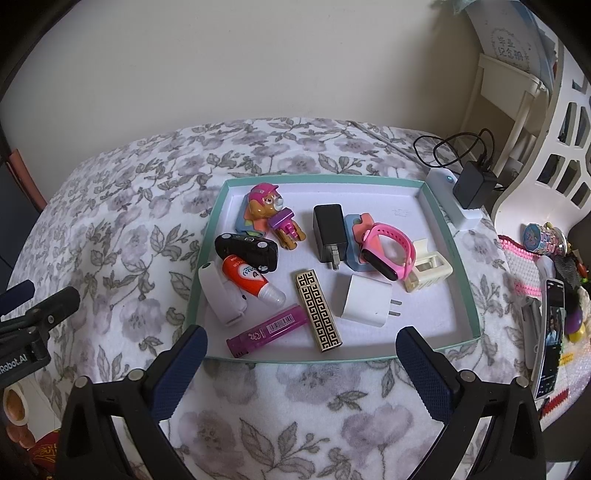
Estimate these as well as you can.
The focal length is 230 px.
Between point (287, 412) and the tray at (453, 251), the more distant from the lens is the tray at (453, 251).
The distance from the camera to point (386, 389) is 7.0 inches.
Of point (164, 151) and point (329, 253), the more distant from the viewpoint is point (164, 151).
